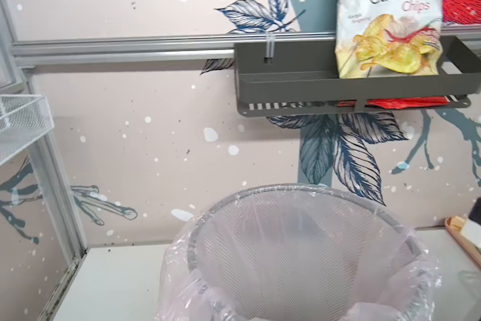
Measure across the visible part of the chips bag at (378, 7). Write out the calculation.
Real span ≈ 16.2 cm
Endpoints: (337, 7), (441, 7)
Apparent span = 441 - 337 = 104 px
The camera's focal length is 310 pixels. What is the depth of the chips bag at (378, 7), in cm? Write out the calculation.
Depth = focal length * real span / apparent span = 310 * 16.2 / 104 = 48.3 cm
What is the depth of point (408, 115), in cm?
68.9
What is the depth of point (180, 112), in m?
0.660
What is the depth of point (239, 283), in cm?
44.4
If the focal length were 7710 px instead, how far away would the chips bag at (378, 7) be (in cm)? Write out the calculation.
Depth = focal length * real span / apparent span = 7710 * 16.2 / 104 = 1201.0 cm
